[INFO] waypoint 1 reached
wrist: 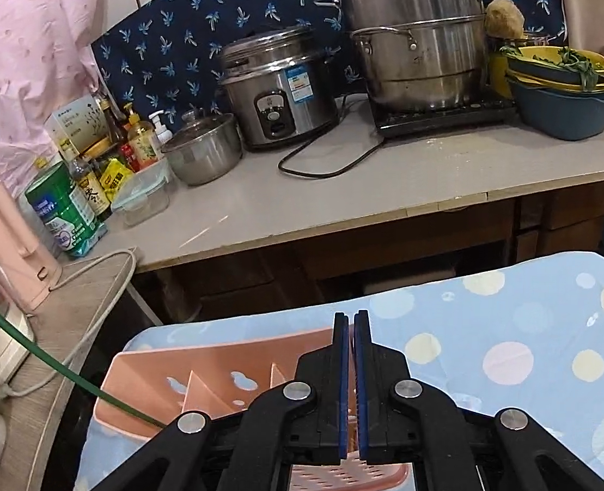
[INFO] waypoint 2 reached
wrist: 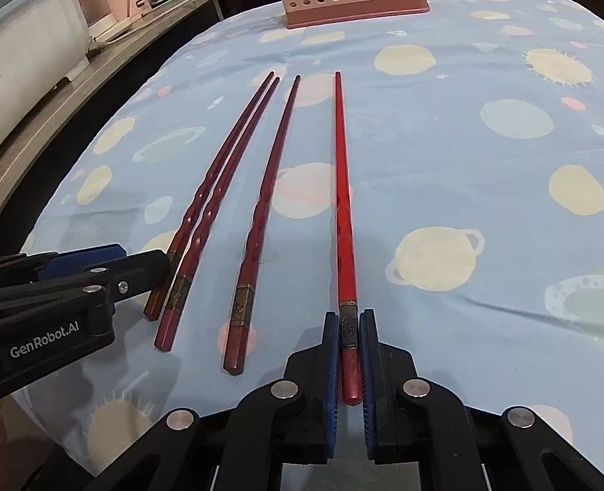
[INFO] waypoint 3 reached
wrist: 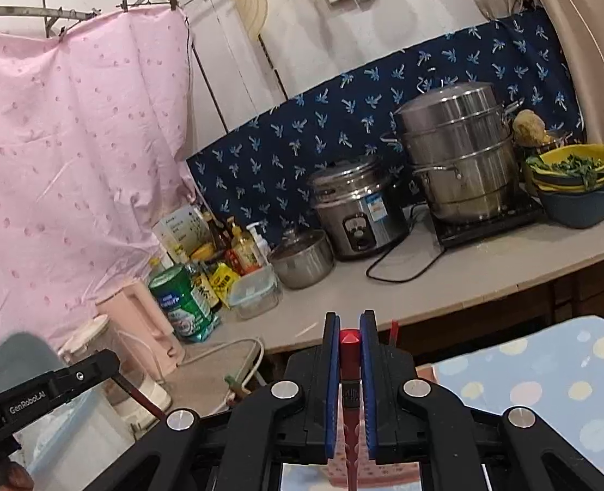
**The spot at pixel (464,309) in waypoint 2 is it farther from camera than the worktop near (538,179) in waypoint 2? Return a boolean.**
false

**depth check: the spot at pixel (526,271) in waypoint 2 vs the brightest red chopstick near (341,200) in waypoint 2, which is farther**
the brightest red chopstick near (341,200) in waypoint 2

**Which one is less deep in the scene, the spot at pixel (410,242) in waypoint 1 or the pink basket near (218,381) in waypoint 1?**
the pink basket near (218,381) in waypoint 1

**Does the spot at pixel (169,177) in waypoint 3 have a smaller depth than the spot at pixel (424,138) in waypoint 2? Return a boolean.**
false

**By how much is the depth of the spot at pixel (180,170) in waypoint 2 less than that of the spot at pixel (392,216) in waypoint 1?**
205mm

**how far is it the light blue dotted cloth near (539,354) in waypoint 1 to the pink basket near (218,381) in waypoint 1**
273mm

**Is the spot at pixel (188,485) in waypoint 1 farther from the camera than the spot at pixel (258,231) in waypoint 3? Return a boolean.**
false

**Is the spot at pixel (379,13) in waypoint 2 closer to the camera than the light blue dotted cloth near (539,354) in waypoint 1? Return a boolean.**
false

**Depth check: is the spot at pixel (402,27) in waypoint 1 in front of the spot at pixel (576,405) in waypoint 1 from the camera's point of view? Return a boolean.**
false

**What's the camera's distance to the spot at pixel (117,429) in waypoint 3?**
440mm

